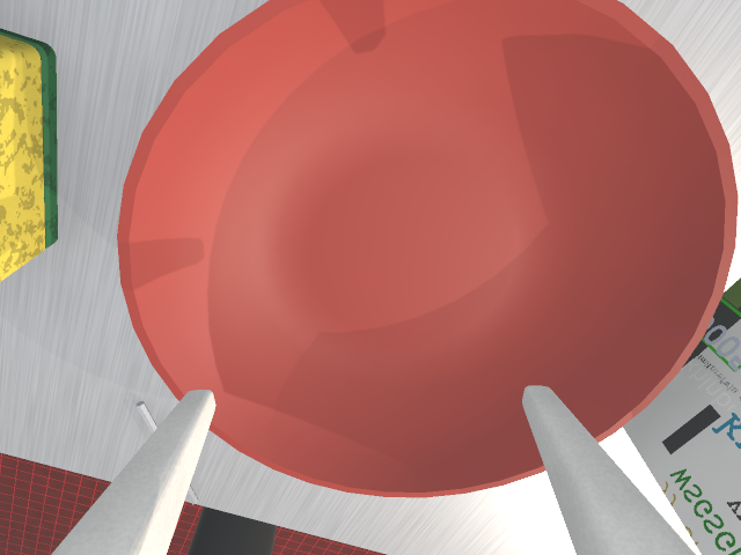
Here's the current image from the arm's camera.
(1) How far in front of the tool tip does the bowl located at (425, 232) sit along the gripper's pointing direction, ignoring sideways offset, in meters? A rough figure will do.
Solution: 0.06
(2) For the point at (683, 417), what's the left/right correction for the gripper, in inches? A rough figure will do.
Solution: right by 4
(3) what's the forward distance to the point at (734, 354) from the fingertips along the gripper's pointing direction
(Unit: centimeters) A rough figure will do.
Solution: 4
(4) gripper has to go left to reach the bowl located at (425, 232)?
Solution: Nope
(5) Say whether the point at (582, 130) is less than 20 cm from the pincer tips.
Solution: Yep
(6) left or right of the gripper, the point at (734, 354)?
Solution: right
